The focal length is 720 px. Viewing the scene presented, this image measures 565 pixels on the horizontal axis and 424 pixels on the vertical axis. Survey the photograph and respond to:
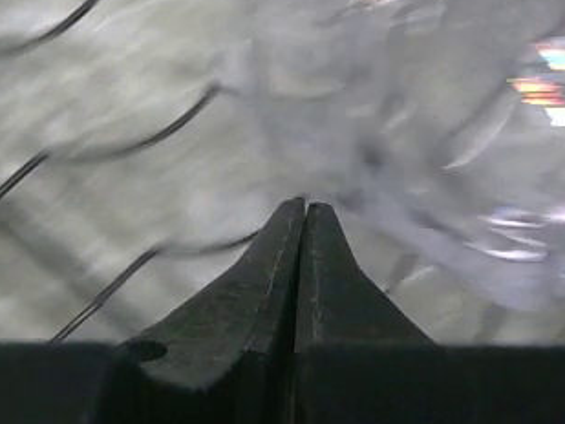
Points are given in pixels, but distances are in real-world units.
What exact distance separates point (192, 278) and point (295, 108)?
0.06 metres

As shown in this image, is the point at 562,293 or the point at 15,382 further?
the point at 562,293

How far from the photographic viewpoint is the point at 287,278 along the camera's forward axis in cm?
10.1

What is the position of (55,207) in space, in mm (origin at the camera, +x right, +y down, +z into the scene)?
(-61, -2, 200)

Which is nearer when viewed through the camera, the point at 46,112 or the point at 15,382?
the point at 15,382

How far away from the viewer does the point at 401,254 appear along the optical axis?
221 millimetres

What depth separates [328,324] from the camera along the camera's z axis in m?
0.09

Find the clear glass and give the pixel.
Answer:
(538, 63)

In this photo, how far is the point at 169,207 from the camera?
0.20m

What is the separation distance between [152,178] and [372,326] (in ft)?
0.42

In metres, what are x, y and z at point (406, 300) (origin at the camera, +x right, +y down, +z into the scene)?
(0.039, 0.027, 0.226)

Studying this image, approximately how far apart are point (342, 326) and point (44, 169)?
0.13 m

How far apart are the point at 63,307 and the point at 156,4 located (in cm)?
8.8

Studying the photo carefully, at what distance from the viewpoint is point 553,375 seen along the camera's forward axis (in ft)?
0.11

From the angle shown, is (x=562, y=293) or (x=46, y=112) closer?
(x=46, y=112)

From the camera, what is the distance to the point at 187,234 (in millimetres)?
208

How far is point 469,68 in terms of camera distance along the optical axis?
20.7 centimetres

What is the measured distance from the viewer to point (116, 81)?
19.2cm
